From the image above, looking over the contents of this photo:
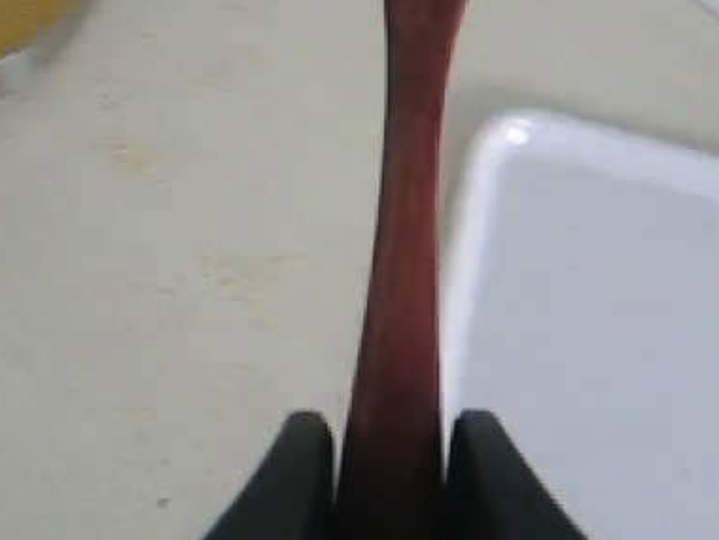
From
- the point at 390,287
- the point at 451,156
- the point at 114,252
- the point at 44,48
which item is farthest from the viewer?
the point at 451,156

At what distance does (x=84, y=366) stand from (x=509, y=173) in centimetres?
20.0

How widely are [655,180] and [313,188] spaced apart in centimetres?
16.3

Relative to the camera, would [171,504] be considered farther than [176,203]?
No

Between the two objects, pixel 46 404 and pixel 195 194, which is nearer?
pixel 46 404

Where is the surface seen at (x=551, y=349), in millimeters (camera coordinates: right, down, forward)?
(83, 34, 402)

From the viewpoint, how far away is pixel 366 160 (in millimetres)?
415

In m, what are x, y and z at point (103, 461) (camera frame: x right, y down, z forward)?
(-0.096, 0.072, 0.360)

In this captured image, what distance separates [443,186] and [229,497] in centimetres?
16.0

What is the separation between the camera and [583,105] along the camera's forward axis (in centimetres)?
44.4

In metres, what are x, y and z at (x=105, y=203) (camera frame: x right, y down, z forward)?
(-0.105, -0.027, 0.388)

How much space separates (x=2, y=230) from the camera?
0.378 meters

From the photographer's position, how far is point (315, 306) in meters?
0.391

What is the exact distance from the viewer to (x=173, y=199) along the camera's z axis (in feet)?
1.292

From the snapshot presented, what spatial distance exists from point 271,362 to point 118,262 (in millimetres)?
74

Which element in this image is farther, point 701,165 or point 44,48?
point 701,165

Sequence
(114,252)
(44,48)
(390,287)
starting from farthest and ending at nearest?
(114,252) → (44,48) → (390,287)

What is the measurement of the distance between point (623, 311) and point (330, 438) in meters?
0.329

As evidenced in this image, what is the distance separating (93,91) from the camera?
40.1 cm

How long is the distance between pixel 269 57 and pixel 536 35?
13.3 cm

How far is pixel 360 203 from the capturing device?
1.339 ft

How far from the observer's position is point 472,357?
15.51 inches

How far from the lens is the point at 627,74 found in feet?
1.490
